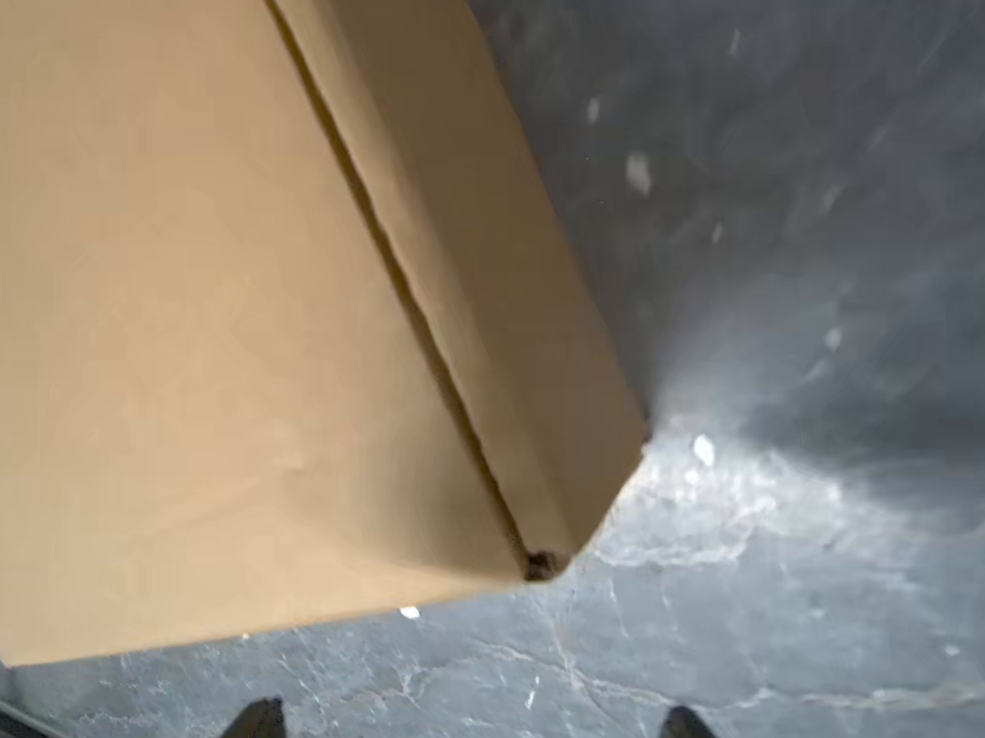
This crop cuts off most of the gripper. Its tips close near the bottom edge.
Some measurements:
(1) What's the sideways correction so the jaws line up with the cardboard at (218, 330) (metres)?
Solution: left 0.047 metres
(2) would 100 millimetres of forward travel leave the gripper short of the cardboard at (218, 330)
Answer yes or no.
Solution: no
